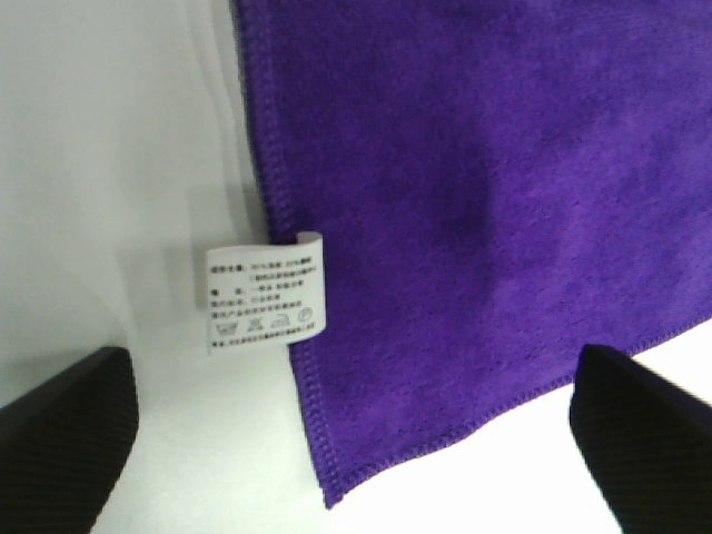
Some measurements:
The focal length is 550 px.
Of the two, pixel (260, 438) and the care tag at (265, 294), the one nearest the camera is the care tag at (265, 294).
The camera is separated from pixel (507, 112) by 0.15 metres.
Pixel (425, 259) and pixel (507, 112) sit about 0.04 metres from each other.
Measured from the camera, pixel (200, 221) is 0.12 metres away.
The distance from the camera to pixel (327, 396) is 0.15 metres.
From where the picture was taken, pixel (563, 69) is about 0.15 metres away.
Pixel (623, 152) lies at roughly 0.17 metres from the camera.
